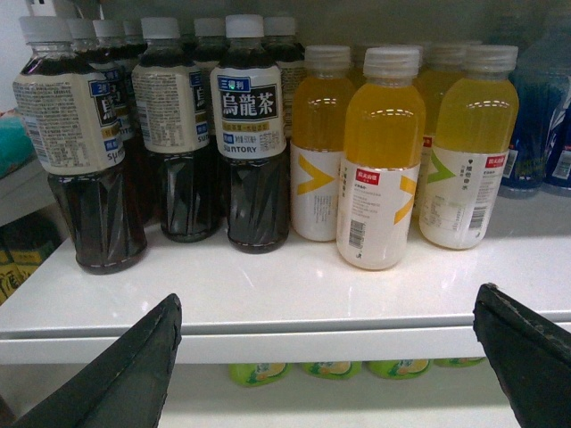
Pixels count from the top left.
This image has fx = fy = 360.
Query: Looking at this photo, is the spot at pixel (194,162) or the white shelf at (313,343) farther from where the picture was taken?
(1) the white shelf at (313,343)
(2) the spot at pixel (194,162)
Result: 2
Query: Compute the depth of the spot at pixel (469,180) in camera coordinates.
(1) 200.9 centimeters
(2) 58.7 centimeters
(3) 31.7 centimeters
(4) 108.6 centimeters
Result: 3
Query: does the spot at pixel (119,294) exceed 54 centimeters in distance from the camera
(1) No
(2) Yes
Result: 1
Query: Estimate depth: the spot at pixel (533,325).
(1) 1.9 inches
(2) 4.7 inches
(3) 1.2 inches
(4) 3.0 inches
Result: 4
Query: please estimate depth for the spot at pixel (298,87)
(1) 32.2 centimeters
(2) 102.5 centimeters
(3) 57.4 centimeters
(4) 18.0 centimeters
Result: 1
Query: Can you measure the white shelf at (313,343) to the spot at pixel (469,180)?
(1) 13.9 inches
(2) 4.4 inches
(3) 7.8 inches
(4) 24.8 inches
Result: 3
